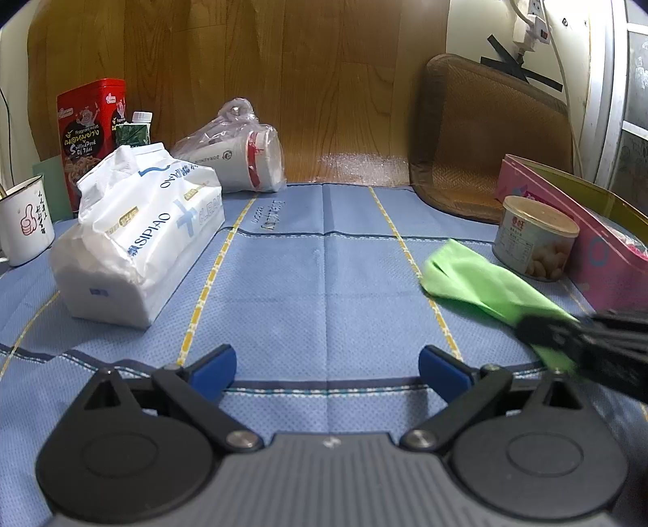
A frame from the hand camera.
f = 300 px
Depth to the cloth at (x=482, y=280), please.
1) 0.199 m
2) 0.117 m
1)

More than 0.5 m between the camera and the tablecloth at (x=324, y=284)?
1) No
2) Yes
1)

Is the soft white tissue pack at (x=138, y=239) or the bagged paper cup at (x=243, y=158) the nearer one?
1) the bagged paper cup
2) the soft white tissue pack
2)

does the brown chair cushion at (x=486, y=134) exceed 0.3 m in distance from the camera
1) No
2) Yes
2)

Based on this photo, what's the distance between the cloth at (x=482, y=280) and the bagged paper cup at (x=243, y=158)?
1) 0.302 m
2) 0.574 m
1)

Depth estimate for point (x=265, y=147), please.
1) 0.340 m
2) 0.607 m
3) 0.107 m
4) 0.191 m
1)

